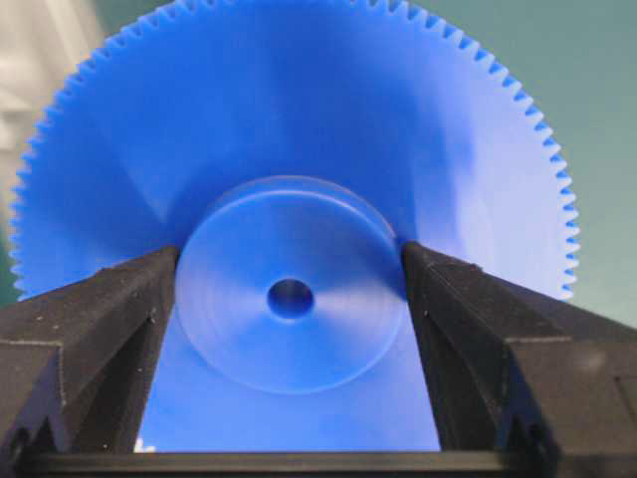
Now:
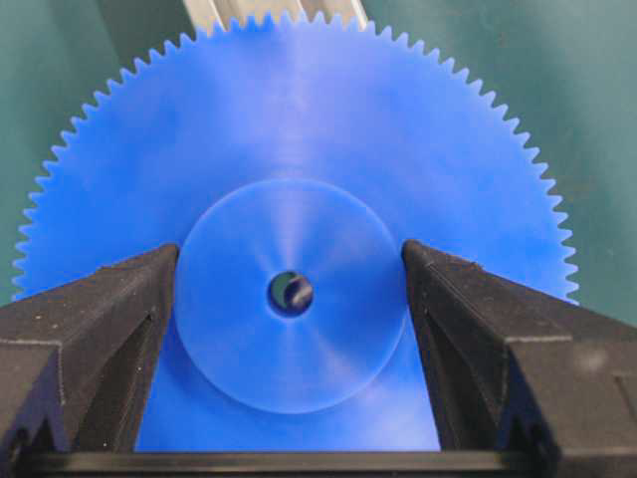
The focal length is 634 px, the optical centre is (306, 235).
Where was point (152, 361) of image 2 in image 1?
on the gripper
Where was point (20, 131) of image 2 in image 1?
out of view
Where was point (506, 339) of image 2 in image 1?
on the gripper
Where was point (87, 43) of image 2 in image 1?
out of view
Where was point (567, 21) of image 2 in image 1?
out of view
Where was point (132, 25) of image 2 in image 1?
out of view
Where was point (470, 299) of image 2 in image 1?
on the gripper
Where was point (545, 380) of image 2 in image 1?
on the gripper
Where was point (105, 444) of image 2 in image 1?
on the gripper
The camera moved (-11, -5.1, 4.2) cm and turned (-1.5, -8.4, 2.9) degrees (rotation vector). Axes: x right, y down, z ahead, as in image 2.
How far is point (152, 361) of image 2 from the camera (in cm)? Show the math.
In image 1: it moves with the camera, so can't triangulate
Depth by eye ≈ 14.7 cm
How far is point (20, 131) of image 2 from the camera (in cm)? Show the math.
In image 1: out of view, so can't triangulate
Depth by eye ≈ 28.5 cm
